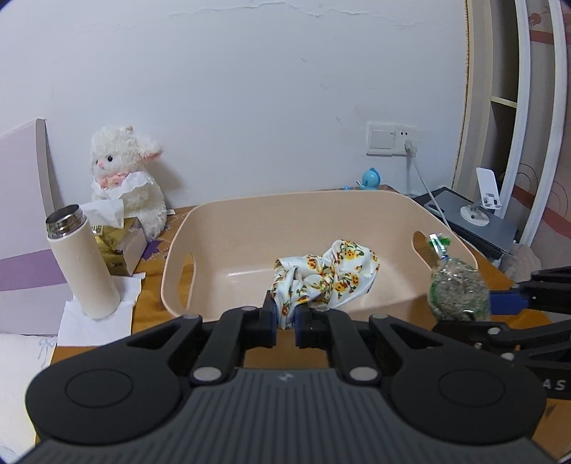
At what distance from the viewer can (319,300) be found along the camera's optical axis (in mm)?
140

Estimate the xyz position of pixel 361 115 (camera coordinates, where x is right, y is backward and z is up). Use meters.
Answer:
(0.177, -0.610, 0.303)

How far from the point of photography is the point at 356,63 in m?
0.536

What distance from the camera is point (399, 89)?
59.8 centimetres

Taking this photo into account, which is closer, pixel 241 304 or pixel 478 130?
pixel 241 304

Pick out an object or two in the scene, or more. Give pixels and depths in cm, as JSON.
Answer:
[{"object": "white plush lamb", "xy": [125, 178], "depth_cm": 40.7}, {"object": "grey laptop", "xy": [497, 231], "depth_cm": 59.1}, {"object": "blue figurine", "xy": [371, 177], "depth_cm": 61.6}, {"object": "beige plastic basin", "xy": [356, 203], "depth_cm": 37.3}, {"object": "white floral scrunchie", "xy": [322, 276], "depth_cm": 14.4}, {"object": "tissue box", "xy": [117, 239], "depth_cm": 36.2}]

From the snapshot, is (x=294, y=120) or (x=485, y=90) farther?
(x=485, y=90)

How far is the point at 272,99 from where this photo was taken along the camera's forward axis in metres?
0.533

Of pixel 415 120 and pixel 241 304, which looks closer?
pixel 241 304

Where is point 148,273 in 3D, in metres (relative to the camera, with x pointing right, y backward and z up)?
(-0.228, -0.389, -0.060)

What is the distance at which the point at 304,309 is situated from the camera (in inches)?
4.77

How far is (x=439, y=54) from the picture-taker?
56.5 cm

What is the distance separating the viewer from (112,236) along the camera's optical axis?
36.3cm

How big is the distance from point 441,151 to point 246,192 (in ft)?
2.070

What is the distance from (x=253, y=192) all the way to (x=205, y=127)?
7.61 inches

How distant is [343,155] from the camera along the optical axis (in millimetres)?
653

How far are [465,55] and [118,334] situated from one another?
110.3 cm

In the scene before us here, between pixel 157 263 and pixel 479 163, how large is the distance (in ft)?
3.399
